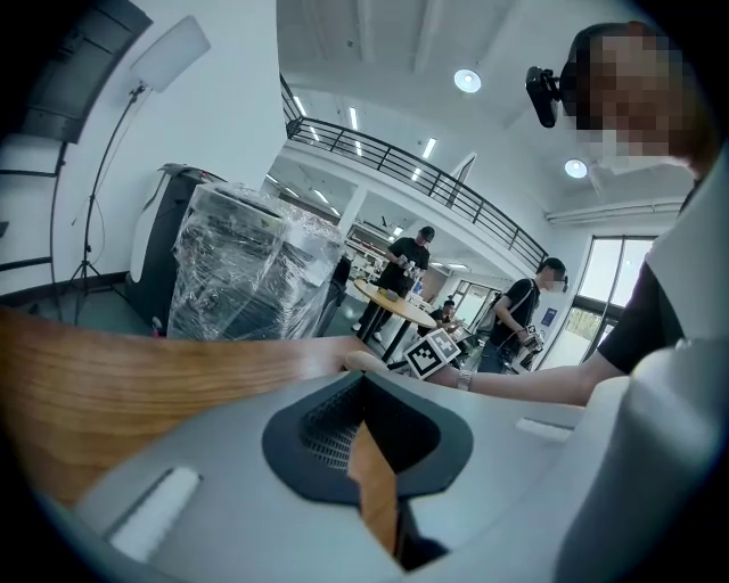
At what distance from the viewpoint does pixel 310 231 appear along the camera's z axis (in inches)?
18.86

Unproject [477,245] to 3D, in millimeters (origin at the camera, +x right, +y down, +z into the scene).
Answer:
(2551, -969, 3396)

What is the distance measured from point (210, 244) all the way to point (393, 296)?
1523mm

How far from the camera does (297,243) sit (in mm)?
447

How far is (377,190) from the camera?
3.34 m

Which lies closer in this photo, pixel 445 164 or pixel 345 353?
pixel 345 353

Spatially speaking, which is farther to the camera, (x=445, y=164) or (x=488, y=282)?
(x=488, y=282)

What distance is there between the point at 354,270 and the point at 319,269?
3.32 m

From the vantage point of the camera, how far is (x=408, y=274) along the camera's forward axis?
2072 millimetres

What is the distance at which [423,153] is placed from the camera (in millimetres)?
3683

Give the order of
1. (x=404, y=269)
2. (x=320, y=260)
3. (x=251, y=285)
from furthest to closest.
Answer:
(x=404, y=269)
(x=320, y=260)
(x=251, y=285)

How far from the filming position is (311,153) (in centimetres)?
321.3

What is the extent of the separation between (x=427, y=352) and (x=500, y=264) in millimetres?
4468

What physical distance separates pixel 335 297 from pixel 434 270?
4.62 meters

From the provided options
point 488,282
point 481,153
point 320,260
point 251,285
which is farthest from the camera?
point 488,282

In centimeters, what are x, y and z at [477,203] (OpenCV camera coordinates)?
(265.2, -199.2, 334.9)

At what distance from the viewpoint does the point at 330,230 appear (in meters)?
0.61

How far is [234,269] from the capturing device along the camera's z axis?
377mm

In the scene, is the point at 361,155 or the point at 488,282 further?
the point at 488,282

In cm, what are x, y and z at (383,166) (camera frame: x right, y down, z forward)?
(43.7, -275.4, 340.7)

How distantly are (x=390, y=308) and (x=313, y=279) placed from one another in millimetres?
997

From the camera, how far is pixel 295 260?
18.96 inches

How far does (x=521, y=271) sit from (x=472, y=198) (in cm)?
213.8
